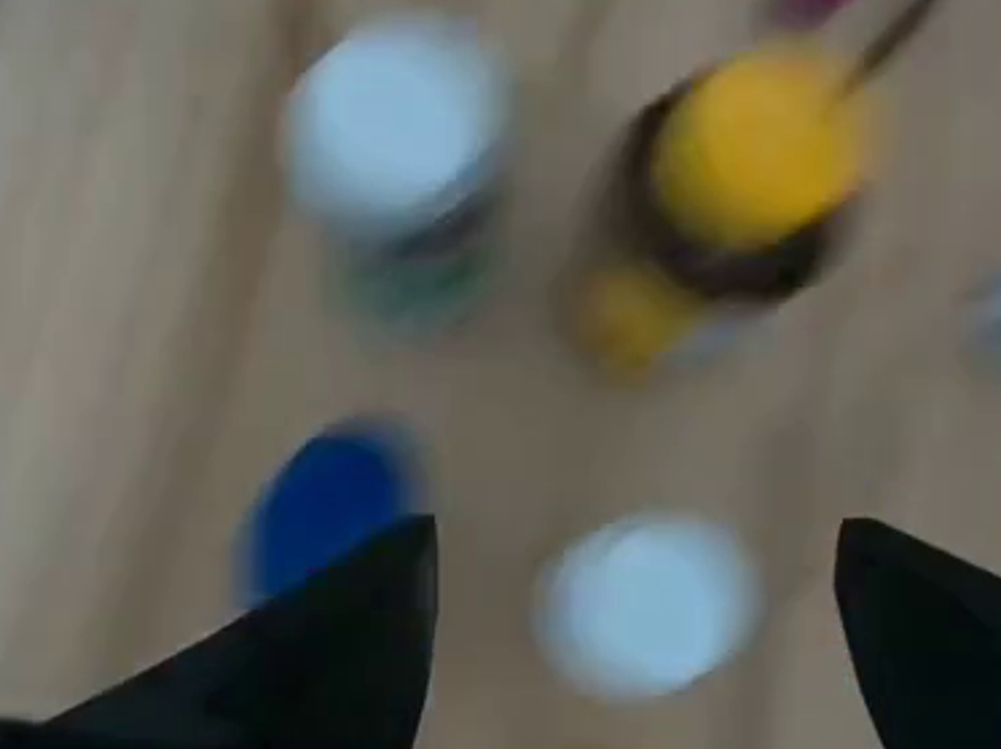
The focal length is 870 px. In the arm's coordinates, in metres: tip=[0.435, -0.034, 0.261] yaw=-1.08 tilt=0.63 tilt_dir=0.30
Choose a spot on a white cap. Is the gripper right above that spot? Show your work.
White cap: at (650, 594)
Where the gripper would land: (518, 622)
Offset right in the picture ≈ 0.028 m
Offset up in the picture ≈ 0.004 m
Picture right, in the arm's axes = (cos(yaw), sin(yaw)) = (cos(-1.08), sin(-1.08)) = (0.471, -0.882)
Picture up, in the arm's axes = (-sin(yaw), cos(yaw)) = (0.882, 0.471)
Move = offset right × picture right + offset up × picture up = 0.028 × (0.471, -0.882) + 0.004 × (0.882, 0.471) = (0.017, -0.023) m
New position = tip + move = (0.435, -0.034) + (0.017, -0.023) = (0.452, -0.057) m
Length of the move = √(0.017² + (-0.023)²) = 0.029 m
Lined up (within 0.02 m)? 0.029 ≥ 0.02, so no
